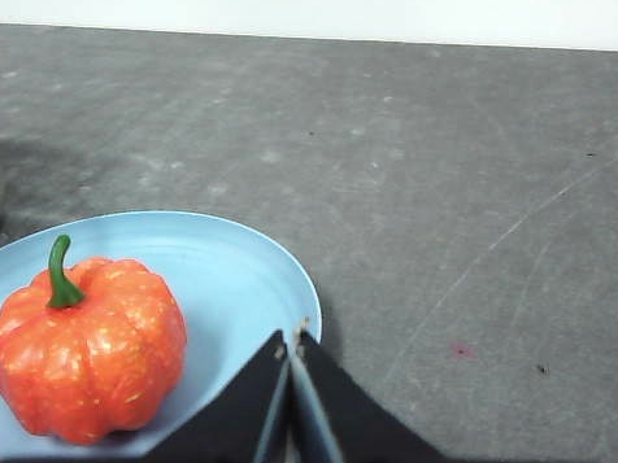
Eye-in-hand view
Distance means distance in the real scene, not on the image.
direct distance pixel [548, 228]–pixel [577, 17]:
16.2 inches.
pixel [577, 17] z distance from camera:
26.7 inches.
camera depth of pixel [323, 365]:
4.3 inches.
